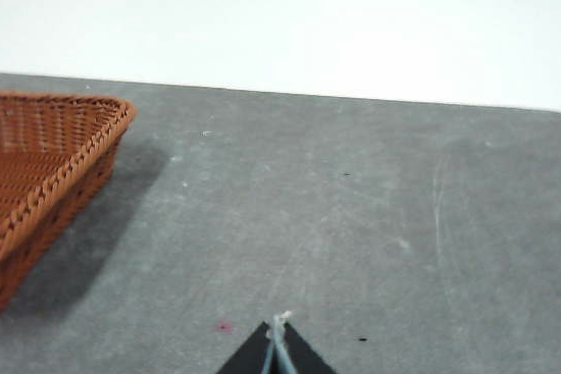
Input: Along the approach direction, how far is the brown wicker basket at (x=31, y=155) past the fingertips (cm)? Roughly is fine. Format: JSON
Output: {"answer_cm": 35}
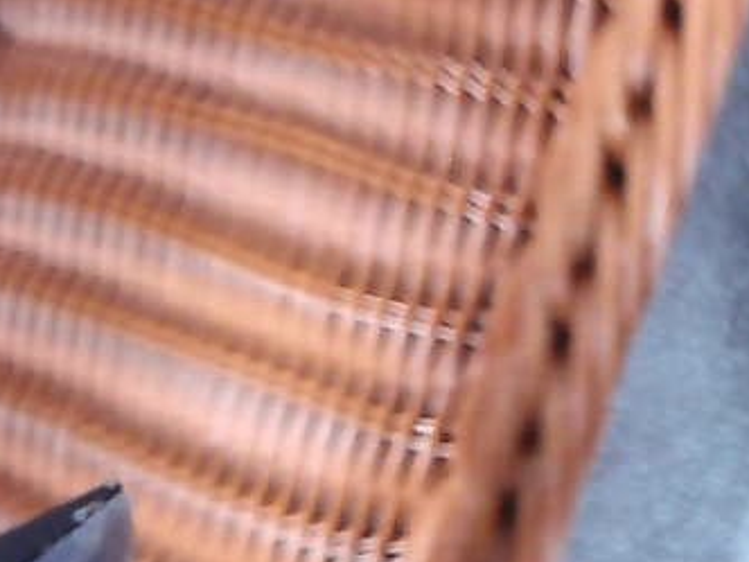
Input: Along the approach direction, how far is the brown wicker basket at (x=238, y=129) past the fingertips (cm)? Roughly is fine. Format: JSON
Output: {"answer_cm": 9}
